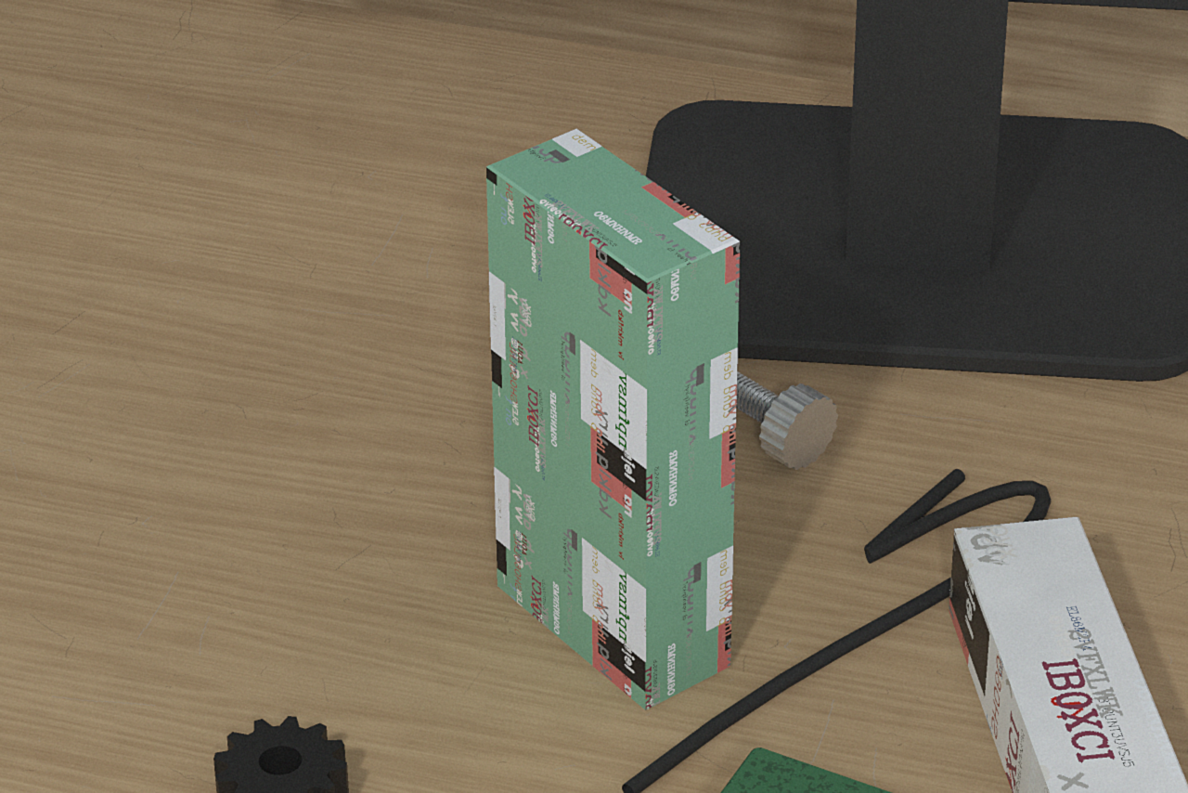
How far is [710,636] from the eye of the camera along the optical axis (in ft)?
4.00

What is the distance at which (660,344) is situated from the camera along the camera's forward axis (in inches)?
44.59

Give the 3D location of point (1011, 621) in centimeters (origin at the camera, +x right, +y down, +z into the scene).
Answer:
(13.6, 7.3, 119.6)

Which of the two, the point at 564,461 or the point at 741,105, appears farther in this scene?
the point at 741,105

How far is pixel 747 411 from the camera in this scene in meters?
1.33

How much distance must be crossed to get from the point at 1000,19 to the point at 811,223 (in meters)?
0.13

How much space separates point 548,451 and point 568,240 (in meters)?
0.09

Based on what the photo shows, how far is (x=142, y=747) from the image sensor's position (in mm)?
1205

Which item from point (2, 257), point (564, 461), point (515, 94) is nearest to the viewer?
point (564, 461)

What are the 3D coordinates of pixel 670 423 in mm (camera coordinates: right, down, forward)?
(24, 9, 1154)

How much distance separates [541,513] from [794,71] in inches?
21.20

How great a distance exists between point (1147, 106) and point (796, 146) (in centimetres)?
25.8

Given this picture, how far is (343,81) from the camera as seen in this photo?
5.051ft

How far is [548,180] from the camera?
3.805 feet

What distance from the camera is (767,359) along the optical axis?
1377 mm

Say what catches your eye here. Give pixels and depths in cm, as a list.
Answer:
- bolt (789, 421): 130.7 cm

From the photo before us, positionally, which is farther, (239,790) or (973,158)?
(973,158)

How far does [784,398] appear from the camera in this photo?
1312mm
